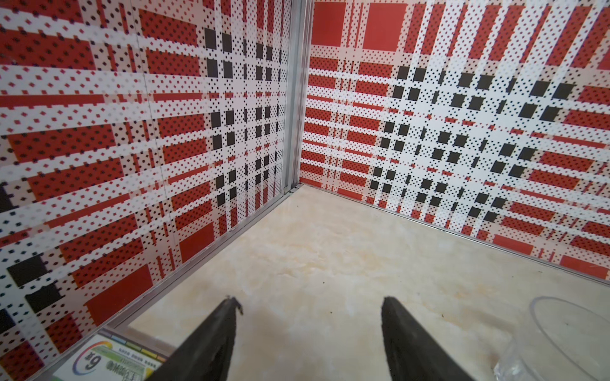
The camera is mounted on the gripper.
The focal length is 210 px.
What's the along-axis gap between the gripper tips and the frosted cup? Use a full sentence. The along-axis distance from the fingertips to the frosted cup works out to 1.2 in.
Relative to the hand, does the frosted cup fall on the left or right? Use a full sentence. To grasp the frosted cup, the jaws have to slide right.
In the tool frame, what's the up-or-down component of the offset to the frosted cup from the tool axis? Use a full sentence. To line the gripper up with the frosted cup in its own frame, it must move 3.4 in down.
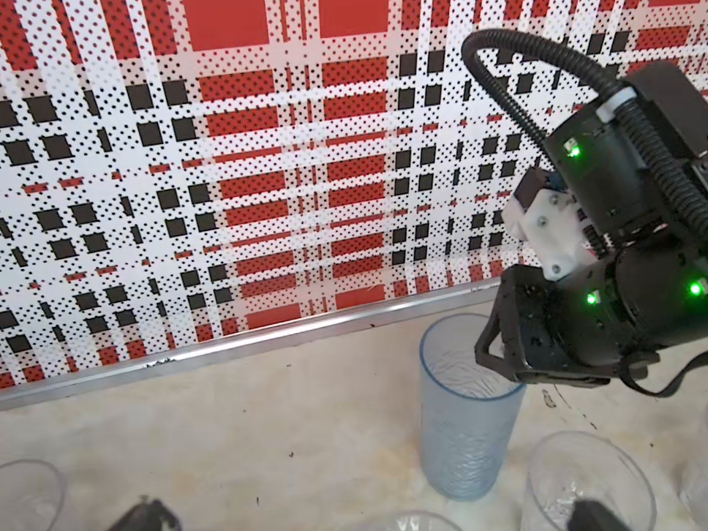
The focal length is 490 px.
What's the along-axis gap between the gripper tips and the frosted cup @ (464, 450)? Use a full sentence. The along-axis distance from the fingertips to the frosted cup @ (464, 450) works out to 8.4 in.
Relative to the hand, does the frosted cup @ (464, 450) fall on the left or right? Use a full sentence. To grasp the frosted cup @ (464, 450), the jaws have to slide right.
